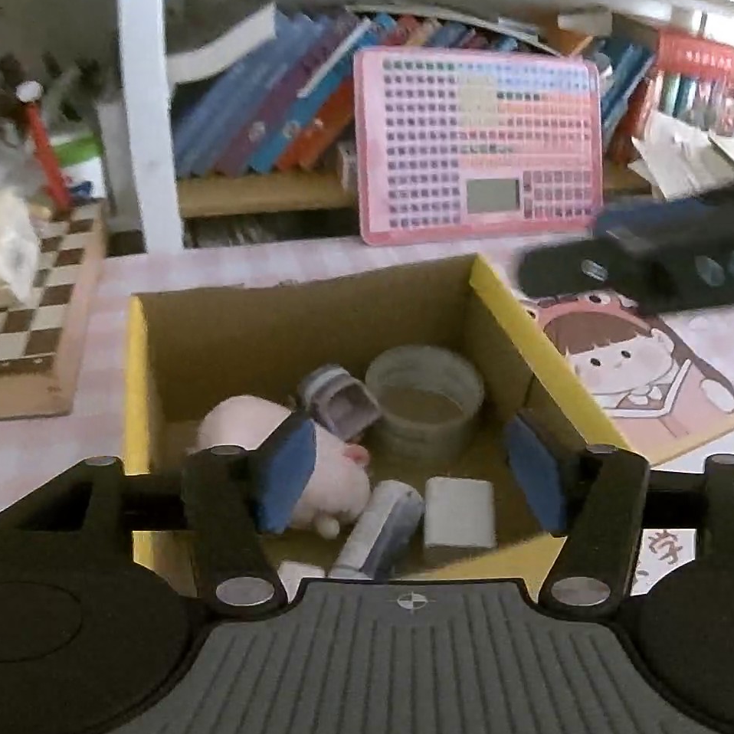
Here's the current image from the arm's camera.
Suppose the pink plush pig and the white-blue tube trade spots. Would the pink plush pig then be the one farther right in the image? Return JSON.
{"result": "yes"}
Which is horizontally closer to the right edge of the image, the pink plush pig or the white-blue tube? Return JSON.
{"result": "the white-blue tube"}
A helper must lay a rope straight from the camera to one object. Which requires the shortest rope, the pink toy keyboard tablet or the pink plush pig? Return JSON.
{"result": "the pink plush pig"}
